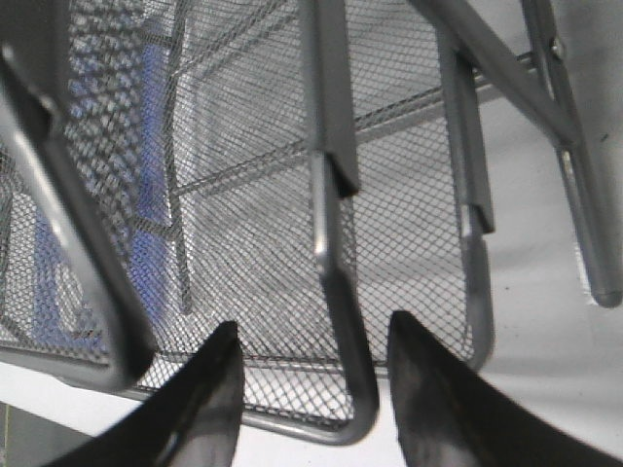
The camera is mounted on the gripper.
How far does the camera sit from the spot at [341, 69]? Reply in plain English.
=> Its depth is about 10.1 centimeters.
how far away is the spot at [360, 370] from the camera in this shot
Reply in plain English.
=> 9.9 centimeters or so.
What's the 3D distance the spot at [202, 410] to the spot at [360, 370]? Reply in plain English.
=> About 3.4 centimeters apart.
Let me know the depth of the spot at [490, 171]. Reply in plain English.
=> The spot at [490, 171] sits about 20.4 centimeters away.
